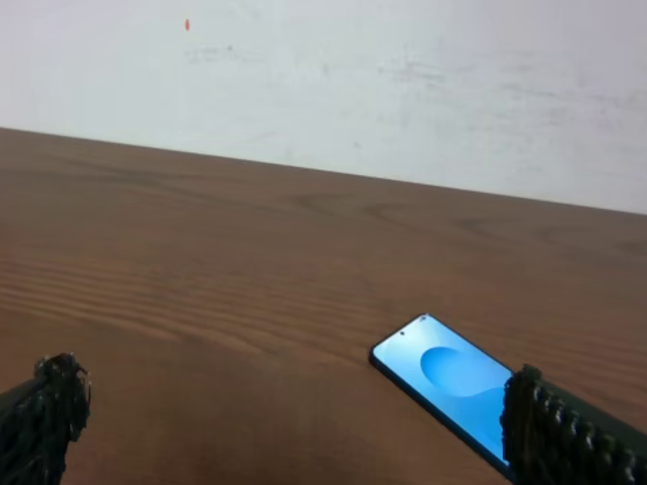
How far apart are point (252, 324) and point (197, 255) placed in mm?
106

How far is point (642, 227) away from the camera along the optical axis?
0.608 metres

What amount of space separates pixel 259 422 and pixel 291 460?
31 mm

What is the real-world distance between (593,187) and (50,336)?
662mm

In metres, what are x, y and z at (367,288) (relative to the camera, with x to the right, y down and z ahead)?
(0.039, 0.042, 0.404)

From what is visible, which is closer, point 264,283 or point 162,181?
point 264,283

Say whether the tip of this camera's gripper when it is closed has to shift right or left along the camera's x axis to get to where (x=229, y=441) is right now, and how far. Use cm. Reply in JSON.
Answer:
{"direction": "left", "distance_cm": 4.9}

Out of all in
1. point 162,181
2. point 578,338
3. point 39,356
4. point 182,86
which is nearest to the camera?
point 39,356

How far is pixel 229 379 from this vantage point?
0.296m

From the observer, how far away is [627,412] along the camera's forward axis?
0.325 metres

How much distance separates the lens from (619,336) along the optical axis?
400 mm

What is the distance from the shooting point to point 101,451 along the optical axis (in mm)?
239

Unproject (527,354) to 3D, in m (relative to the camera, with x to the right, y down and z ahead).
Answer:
(0.163, 0.090, 0.361)

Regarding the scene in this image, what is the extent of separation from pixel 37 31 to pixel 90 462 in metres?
0.556

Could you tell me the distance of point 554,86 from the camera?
1.817 ft

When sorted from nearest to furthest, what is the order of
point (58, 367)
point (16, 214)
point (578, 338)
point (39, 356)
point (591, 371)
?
point (58, 367) → point (39, 356) → point (591, 371) → point (578, 338) → point (16, 214)

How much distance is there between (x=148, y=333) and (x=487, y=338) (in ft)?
0.889

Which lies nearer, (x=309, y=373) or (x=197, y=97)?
(x=309, y=373)

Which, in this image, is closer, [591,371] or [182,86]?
[591,371]

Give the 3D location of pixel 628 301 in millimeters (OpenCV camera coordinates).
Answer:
(301, 58, 451)

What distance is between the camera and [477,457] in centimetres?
27.6

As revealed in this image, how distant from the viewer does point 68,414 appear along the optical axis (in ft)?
0.298

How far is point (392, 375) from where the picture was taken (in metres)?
0.315

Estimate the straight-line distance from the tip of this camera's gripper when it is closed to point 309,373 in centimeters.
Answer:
22.5

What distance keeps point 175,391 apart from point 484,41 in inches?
20.01

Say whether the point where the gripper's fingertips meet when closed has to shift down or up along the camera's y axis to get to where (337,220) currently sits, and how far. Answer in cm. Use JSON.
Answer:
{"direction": "up", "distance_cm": 5.9}

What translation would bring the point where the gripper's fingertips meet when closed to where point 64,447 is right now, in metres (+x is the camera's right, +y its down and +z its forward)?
(-0.047, 0.010, -0.007)
